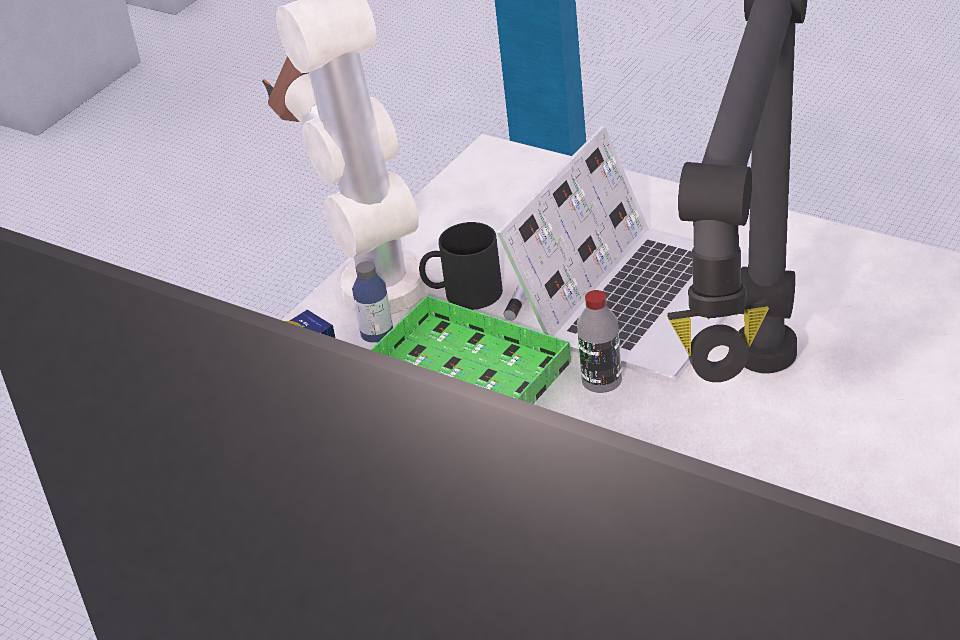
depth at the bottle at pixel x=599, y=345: 2.47 m
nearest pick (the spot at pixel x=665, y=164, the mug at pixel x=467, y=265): the mug at pixel x=467, y=265
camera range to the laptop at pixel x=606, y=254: 2.73 m
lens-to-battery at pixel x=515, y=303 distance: 2.69 m
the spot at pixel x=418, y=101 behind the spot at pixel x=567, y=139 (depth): 0.70 m
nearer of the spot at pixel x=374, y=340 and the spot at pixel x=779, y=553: the spot at pixel x=779, y=553
